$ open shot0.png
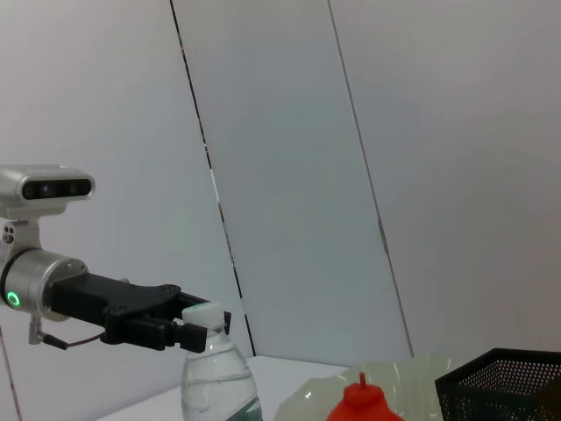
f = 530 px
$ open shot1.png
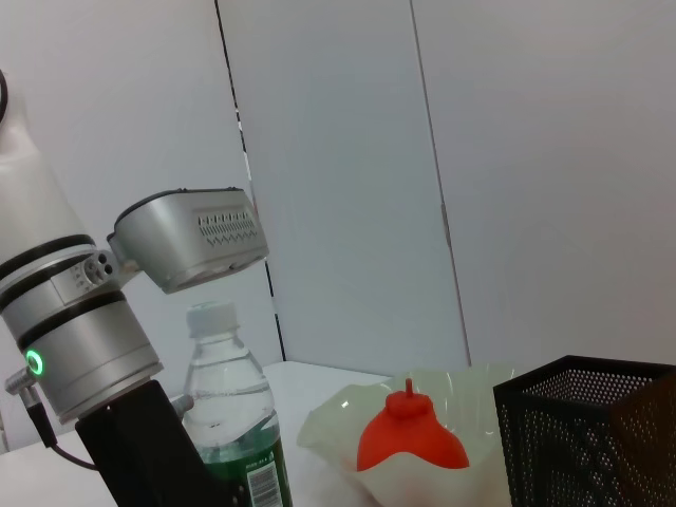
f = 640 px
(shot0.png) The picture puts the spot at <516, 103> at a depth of 534 mm.
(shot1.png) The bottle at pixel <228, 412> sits 407 mm from the camera.
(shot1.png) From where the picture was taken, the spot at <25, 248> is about 312 mm away.
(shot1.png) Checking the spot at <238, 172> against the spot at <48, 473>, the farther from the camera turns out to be the spot at <238, 172>.
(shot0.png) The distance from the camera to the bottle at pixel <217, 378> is 410 mm.
